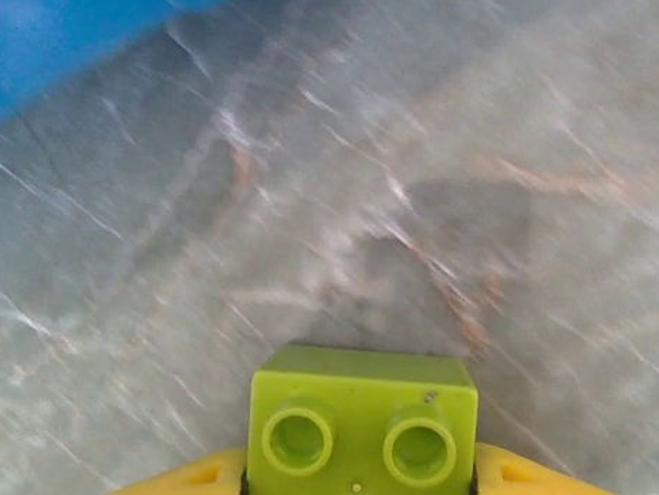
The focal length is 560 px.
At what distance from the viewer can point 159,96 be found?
0.103 meters

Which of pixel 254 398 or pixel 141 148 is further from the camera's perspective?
pixel 141 148

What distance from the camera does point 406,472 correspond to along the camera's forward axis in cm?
7.3

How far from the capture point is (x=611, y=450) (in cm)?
8.8

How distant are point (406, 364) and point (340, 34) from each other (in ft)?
0.187

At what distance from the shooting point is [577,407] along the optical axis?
89 millimetres

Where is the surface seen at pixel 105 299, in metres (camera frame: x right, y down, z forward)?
(-0.042, 0.010, 0.106)

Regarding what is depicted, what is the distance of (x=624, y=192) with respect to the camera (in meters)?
0.088

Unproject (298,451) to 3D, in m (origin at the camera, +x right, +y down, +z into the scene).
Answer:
(-0.004, 0.029, 0.078)

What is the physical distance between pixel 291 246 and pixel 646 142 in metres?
0.061

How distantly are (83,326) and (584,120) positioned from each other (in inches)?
3.81

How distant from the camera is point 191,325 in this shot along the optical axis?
0.336 feet

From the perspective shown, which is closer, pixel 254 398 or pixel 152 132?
pixel 254 398

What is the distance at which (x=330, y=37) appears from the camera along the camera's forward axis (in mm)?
97

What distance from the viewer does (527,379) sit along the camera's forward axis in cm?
9.1

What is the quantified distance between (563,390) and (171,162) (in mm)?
79
